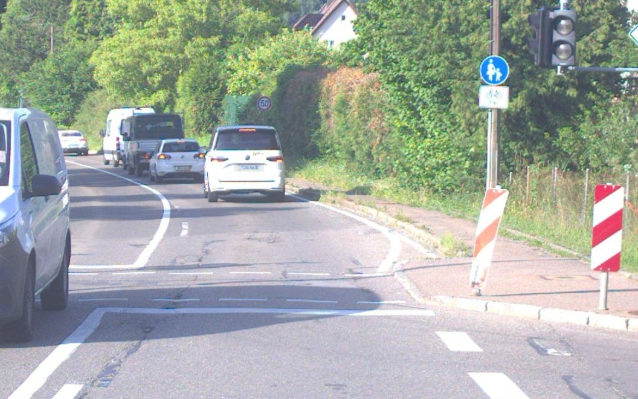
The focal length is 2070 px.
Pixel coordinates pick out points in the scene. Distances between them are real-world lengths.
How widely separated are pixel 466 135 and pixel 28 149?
3140 centimetres

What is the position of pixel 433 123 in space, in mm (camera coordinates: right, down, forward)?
(2759, -1815, 50078)

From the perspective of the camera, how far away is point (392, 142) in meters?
59.3

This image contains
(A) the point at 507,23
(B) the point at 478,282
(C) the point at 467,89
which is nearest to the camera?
(B) the point at 478,282

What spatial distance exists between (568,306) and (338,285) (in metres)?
4.71

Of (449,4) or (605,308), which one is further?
(449,4)

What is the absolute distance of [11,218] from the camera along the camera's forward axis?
16100 mm

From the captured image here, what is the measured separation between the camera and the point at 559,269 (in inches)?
942

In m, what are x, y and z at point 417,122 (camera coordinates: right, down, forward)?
(2.39, -1.86, 50.68)

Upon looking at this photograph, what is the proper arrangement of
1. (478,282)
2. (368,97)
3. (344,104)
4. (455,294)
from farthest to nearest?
(344,104) > (368,97) > (478,282) > (455,294)

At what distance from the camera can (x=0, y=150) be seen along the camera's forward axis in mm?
17813

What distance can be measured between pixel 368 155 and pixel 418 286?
41635mm

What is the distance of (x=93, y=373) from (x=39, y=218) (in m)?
2.61

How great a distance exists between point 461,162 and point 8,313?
33.9 m

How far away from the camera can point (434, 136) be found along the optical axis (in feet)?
165

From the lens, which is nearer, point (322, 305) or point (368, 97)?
point (322, 305)

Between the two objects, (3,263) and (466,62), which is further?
(466,62)

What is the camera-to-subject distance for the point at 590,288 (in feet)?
69.3

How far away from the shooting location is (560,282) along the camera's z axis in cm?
2214

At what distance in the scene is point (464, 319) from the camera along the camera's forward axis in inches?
729

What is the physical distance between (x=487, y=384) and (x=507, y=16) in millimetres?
32332

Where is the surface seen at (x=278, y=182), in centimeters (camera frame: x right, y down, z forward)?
(-99, -41, 5030)

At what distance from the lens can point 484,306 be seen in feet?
63.3
